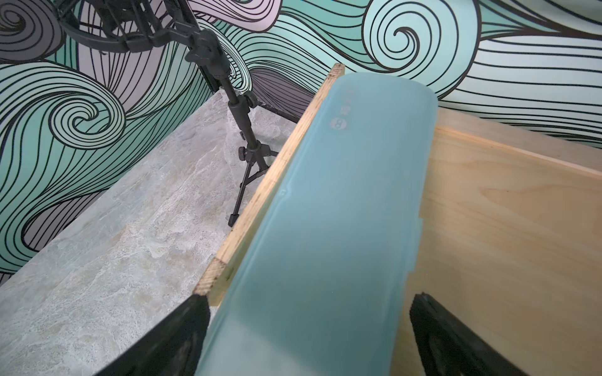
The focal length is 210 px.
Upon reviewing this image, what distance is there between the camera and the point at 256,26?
0.355 meters

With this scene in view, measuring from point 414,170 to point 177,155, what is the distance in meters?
0.446

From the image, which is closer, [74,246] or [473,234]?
[473,234]

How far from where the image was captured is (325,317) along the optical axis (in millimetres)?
101

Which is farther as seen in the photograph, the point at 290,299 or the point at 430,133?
the point at 430,133

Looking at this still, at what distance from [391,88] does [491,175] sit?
92 millimetres

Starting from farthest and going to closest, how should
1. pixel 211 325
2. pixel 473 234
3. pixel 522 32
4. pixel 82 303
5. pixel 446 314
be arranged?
pixel 82 303
pixel 522 32
pixel 473 234
pixel 211 325
pixel 446 314

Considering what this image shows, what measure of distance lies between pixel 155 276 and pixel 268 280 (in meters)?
0.315

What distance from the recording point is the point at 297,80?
39.3 cm

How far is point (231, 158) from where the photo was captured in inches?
16.34

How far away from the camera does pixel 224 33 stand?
1.321 ft

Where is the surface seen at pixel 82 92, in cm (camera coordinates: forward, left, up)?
(37.0, 39.1, 15.3)

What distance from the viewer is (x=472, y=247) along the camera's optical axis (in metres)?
0.127

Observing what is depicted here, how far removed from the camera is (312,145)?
150 millimetres

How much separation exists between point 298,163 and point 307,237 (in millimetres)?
48

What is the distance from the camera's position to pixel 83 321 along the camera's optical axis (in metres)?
0.307

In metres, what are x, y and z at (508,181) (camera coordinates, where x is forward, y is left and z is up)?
(0.143, -0.138, 0.003)

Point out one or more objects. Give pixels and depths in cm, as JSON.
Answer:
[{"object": "wooden shelf", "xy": [505, 211], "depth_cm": 13.4}]
